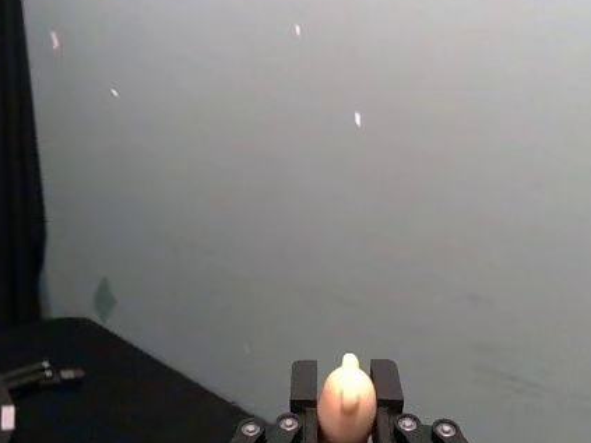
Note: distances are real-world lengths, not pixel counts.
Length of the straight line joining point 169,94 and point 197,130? about 69 mm
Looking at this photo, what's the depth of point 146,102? about 732 mm
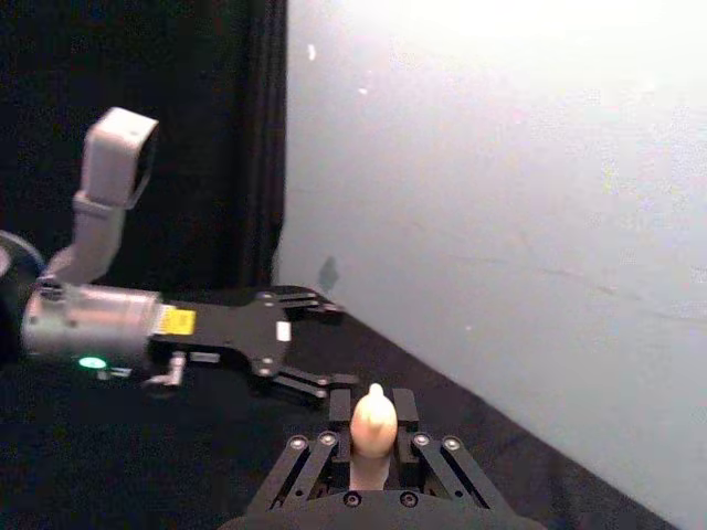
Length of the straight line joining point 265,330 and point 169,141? about 657 mm
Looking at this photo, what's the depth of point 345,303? about 775 mm
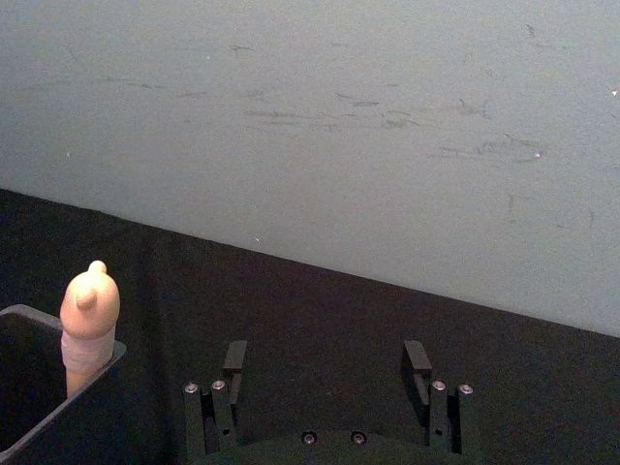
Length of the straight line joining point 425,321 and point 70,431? about 295 mm
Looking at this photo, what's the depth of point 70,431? about 120 mm
